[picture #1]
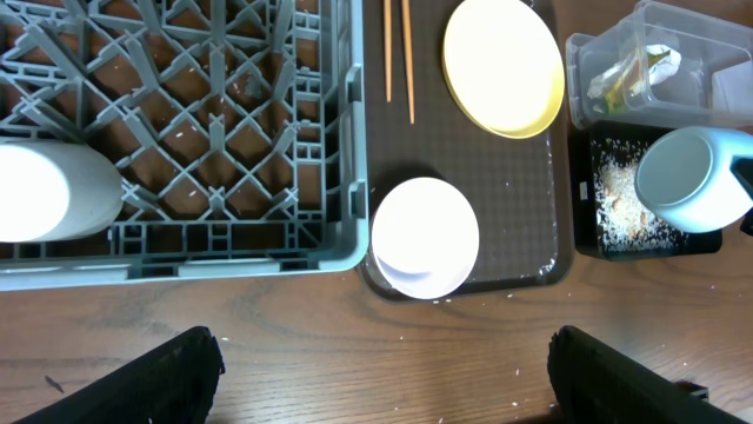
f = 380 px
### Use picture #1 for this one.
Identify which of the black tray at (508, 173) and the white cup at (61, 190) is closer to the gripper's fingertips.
the white cup

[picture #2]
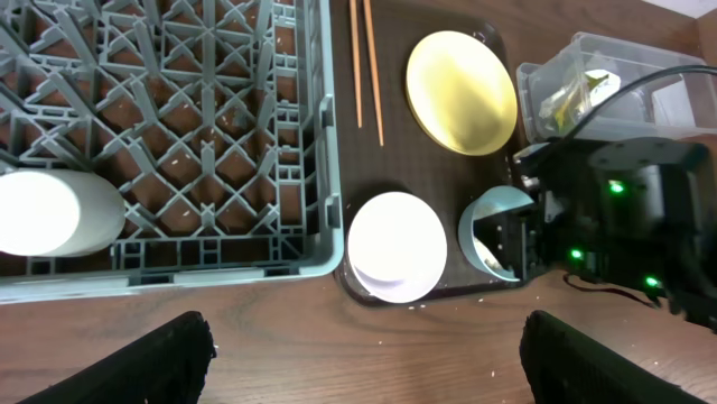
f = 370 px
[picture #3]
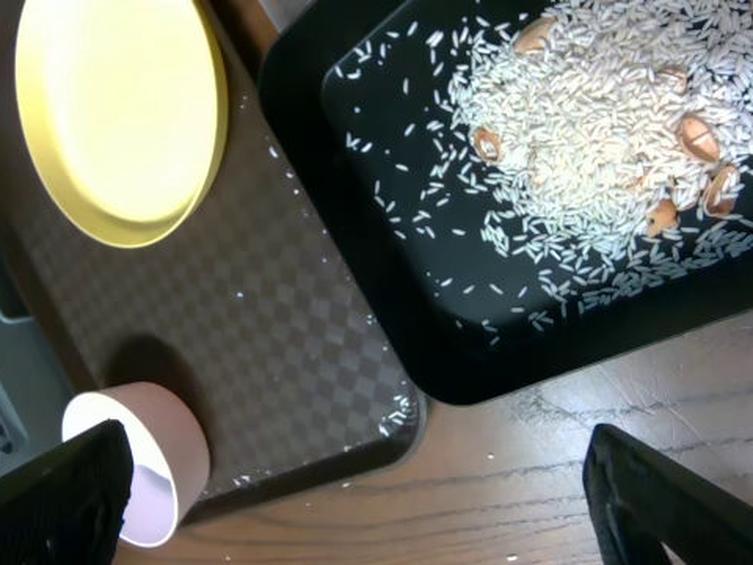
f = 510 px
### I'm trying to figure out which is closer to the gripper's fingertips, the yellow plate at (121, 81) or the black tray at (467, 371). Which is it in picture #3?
the black tray

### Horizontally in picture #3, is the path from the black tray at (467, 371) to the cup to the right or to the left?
left

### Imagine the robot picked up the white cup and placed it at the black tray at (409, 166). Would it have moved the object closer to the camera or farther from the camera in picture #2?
farther

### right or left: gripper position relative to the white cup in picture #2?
right

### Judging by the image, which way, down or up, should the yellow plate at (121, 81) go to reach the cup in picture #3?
down

